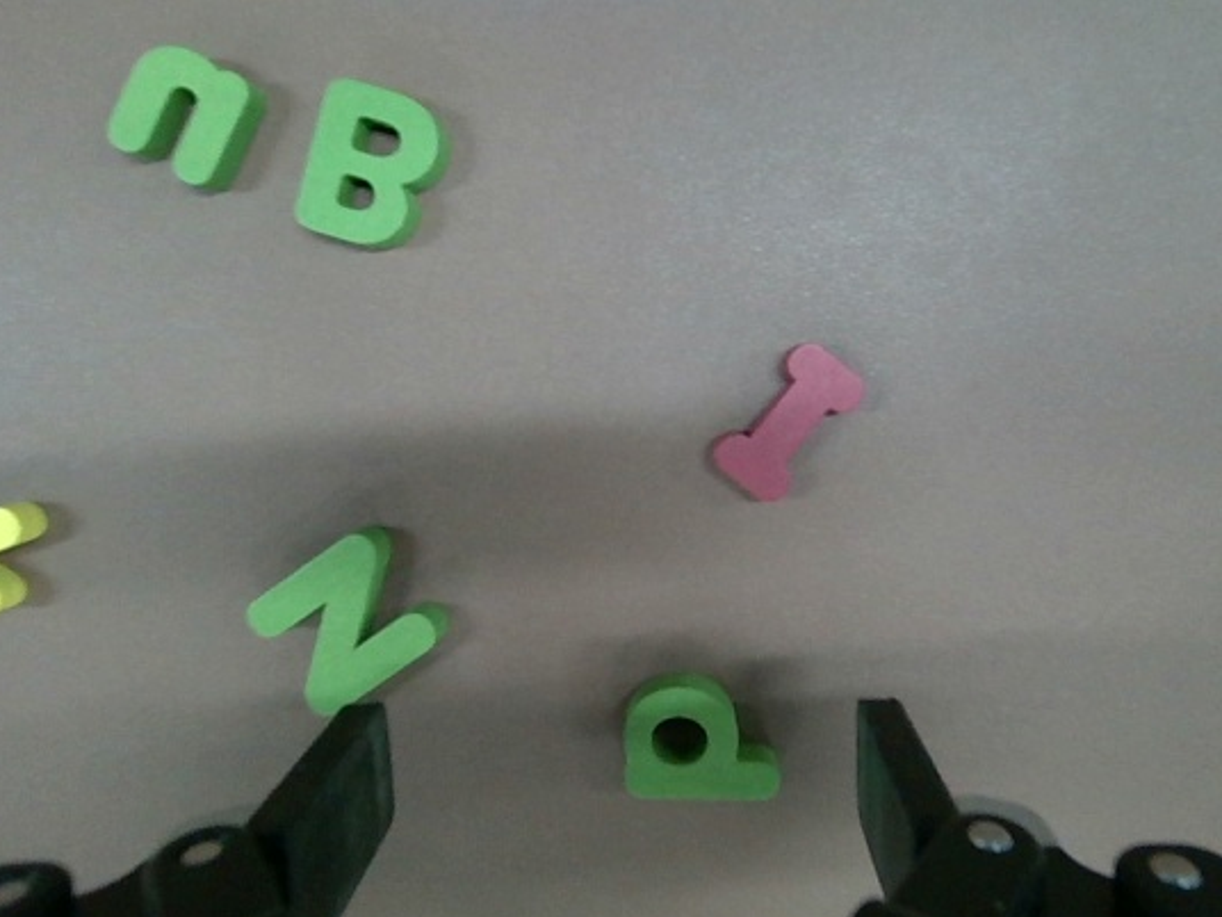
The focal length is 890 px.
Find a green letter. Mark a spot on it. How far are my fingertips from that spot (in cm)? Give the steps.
Where the fingertips would meet: pixel (624, 724), depth ~ 16.4 cm
Green letter: pixel (192, 101), depth ~ 18.0 cm
Forward = object depth - fingertip depth = 18.0 - 16.4 = 1.6 cm
Right of the fingertips ~ -9.0 cm
Down from the fingertips ~ -12.2 cm
Distance = sqrt(forward**2 + right**2 + down**2) = sqrt(1.6**2 + (-9.0)**2 + (-12.2)**2) = 15.2 cm
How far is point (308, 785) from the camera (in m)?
0.122
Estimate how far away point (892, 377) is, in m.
0.184
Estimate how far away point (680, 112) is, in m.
0.180
